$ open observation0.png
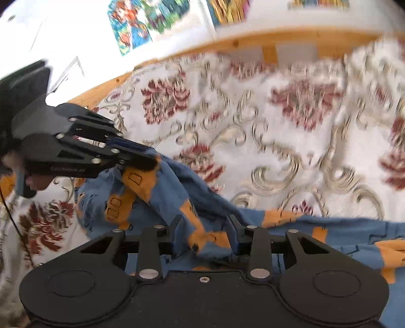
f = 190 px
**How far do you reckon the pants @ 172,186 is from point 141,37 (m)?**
0.890 m

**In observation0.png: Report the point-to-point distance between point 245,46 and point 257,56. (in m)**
0.055 m

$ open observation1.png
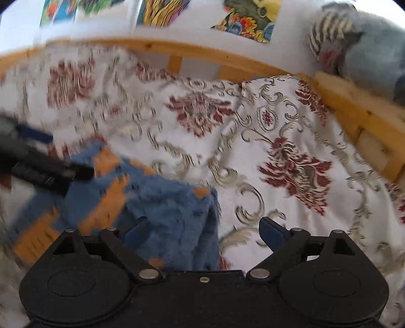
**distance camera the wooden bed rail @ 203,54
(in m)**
0.576 m

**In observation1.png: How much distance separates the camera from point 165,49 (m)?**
0.556 m

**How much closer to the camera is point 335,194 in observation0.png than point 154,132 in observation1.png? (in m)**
0.189 m

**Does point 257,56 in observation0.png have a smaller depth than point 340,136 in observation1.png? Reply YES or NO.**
NO

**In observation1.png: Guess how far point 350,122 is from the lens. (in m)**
0.424 m

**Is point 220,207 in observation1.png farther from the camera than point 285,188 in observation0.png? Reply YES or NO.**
YES

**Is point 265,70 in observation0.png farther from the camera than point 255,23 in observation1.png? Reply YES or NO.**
NO

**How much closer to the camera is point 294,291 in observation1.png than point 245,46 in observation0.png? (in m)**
0.478 m

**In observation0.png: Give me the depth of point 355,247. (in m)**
0.121 m

